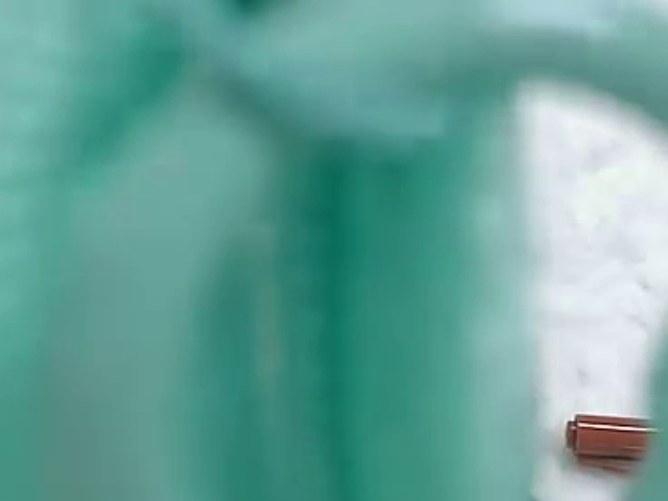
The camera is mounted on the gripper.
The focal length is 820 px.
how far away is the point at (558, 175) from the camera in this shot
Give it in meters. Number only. 0.289
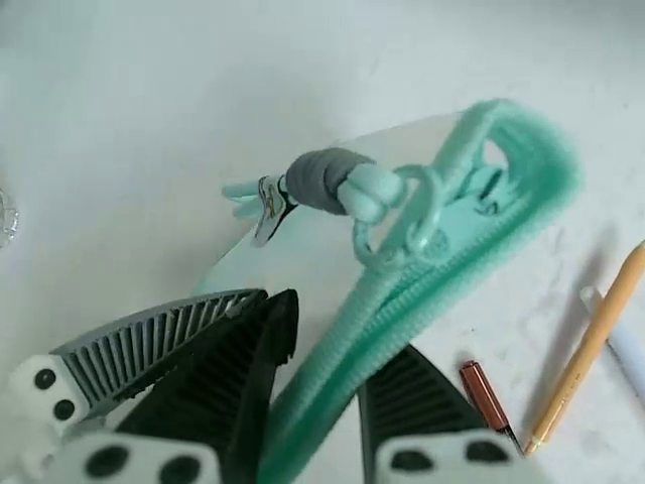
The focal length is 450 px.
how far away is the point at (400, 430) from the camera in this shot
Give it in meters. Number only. 0.088
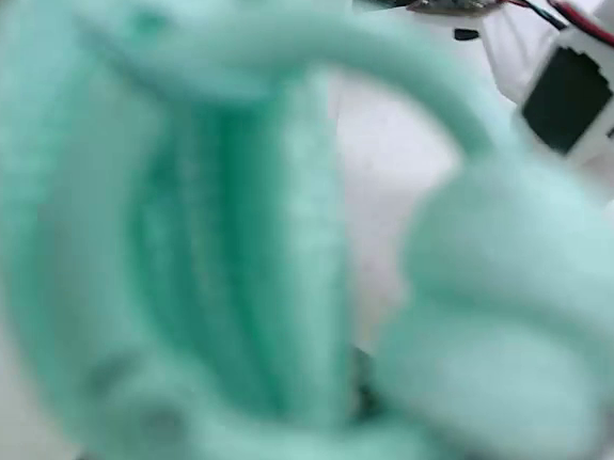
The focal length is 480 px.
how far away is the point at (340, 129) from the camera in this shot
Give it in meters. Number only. 0.340
